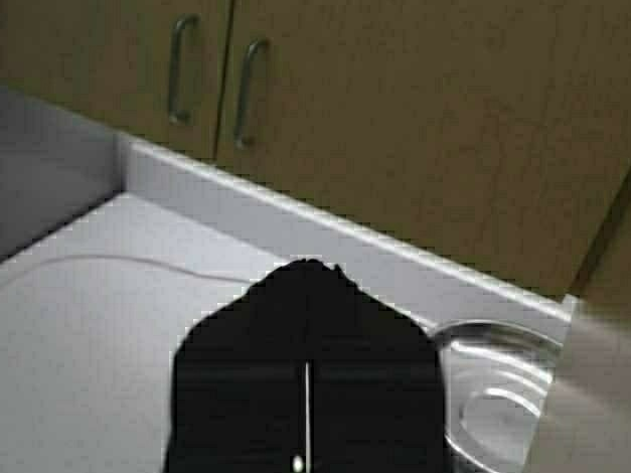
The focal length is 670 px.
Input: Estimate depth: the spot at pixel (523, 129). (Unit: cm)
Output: Its depth is about 47.6cm.
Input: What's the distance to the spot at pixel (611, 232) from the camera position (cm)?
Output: Approximately 47.8cm.
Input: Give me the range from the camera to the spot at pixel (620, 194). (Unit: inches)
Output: Roughly 18.5in.
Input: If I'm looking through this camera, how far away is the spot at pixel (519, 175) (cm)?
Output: Around 49.1cm.
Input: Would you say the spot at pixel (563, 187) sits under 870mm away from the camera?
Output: yep
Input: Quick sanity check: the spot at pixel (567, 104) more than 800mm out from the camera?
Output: nope
